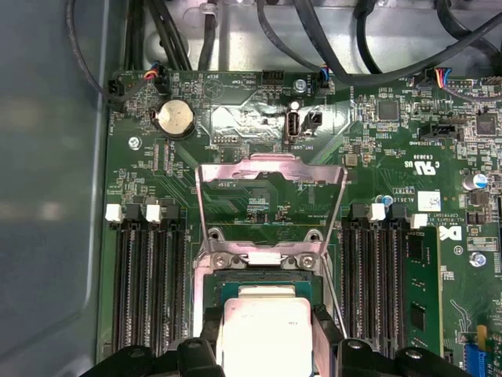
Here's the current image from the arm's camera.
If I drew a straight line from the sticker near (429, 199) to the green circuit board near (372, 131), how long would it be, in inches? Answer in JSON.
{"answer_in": 2.0}
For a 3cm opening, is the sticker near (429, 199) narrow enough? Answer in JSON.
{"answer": true}
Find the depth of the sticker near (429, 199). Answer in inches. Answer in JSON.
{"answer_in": 7.0}
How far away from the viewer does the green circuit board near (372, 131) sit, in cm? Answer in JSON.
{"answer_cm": 18.0}
